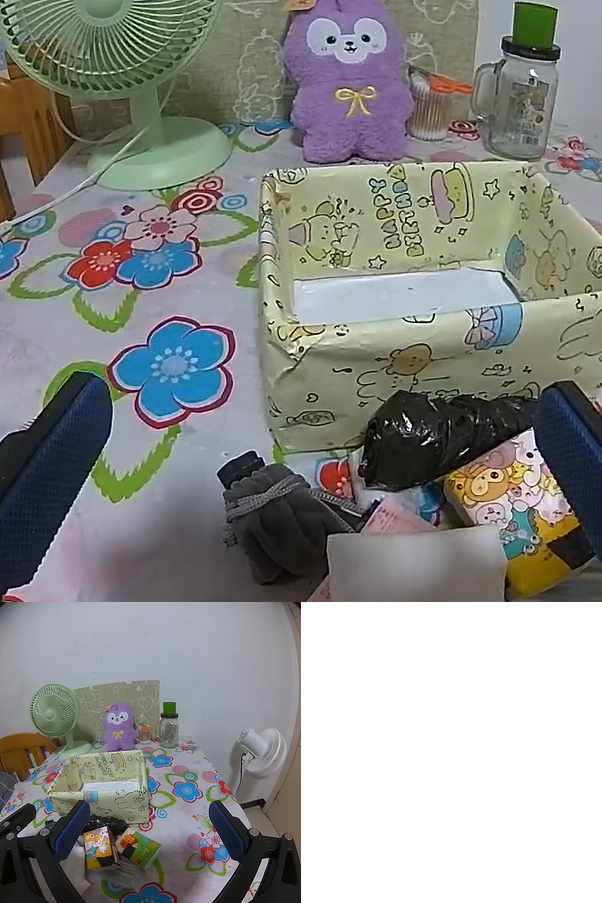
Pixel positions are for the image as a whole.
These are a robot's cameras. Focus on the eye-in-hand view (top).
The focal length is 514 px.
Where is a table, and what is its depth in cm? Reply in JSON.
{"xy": [163, 482], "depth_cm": 24.7}
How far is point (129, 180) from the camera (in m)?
0.523
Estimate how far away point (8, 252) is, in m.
0.423
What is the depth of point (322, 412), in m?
0.238
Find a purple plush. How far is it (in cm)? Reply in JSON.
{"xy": [347, 72], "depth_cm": 54.4}
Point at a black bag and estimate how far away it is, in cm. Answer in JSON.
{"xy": [439, 436], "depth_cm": 21.2}
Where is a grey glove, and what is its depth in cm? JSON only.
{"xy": [272, 515], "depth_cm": 20.2}
